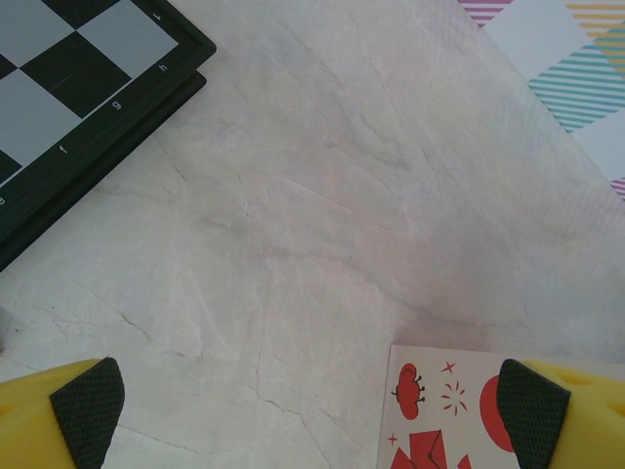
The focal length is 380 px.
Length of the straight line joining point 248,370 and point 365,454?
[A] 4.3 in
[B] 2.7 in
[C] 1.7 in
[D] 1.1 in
[A] 4.3 in
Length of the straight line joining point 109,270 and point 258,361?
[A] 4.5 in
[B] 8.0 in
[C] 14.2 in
[A] 4.5 in
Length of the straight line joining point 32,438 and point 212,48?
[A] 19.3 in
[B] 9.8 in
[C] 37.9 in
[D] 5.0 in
[B] 9.8 in
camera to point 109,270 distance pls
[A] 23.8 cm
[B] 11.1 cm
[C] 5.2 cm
[A] 23.8 cm
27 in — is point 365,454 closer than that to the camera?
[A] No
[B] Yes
[B] Yes
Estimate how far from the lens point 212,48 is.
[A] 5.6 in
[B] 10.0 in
[B] 10.0 in
